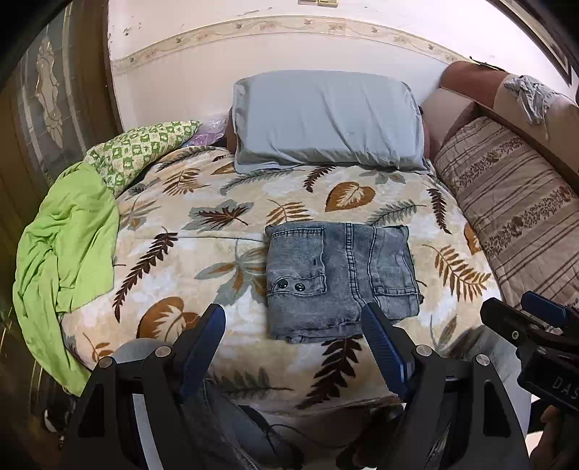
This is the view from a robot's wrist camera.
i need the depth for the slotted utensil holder not in the image
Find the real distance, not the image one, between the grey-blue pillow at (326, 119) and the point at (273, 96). 21.0 centimetres
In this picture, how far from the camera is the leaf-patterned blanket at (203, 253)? 48.0 centimetres
